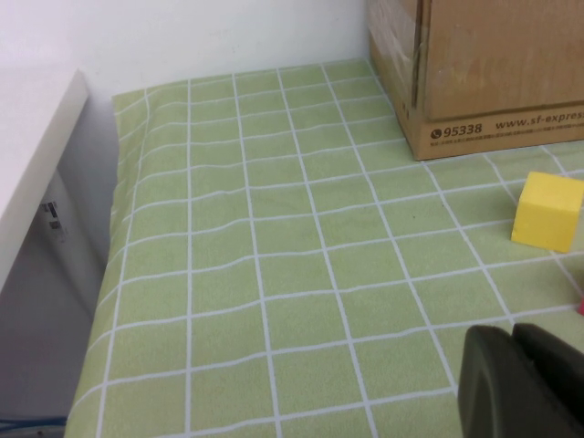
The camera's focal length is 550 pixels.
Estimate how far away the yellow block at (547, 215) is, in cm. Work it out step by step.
Actual span ≈ 4.7 cm
Edge pixels: (540, 246), (556, 176)
Span in pixels = √((556 - 540)² + (246 - 176)²) = 72 px
Depth = focal length · actual span / span in pixels = 550 · 4.7 / 72 = 35.9 cm
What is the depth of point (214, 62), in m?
0.600
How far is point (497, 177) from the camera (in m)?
0.423
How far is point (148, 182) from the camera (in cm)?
46.0
